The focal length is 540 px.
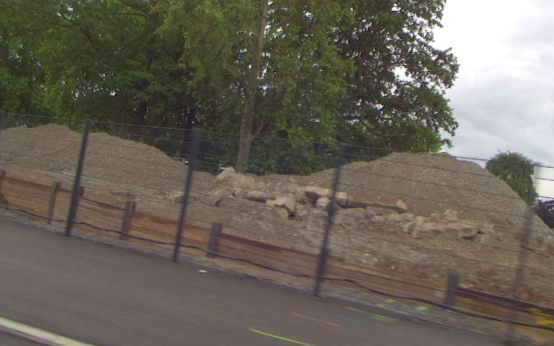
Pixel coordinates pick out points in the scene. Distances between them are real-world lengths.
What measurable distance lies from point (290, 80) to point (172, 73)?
1647cm

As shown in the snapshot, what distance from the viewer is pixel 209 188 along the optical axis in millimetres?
26379

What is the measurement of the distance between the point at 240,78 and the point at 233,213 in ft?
45.2

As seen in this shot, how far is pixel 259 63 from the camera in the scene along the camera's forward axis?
36448 millimetres

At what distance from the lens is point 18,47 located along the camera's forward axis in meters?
72.6

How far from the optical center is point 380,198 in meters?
23.1

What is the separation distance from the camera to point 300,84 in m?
36.5

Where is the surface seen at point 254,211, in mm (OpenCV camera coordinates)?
(-953, 1558, 23035)

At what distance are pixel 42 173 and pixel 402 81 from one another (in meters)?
28.2

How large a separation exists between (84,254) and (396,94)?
42.2 metres

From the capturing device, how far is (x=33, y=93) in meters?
75.2

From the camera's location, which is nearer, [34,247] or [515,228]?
[34,247]

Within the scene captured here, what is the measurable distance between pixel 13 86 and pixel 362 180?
63725 millimetres

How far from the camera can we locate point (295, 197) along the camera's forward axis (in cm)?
2361

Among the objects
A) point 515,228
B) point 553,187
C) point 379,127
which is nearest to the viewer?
point 553,187

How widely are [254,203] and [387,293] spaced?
1327 cm

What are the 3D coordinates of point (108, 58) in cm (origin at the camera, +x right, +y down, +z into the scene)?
(-1305, -854, 4226)

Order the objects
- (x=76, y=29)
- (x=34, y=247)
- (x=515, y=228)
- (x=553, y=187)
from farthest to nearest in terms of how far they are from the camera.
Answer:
(x=76, y=29) > (x=515, y=228) > (x=34, y=247) > (x=553, y=187)

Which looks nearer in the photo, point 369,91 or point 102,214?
point 102,214

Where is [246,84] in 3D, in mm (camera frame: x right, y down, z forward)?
(-2069, -5844, 37387)

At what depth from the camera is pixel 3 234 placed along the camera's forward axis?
9.11m

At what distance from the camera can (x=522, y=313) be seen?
29.4 ft

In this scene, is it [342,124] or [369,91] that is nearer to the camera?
[342,124]
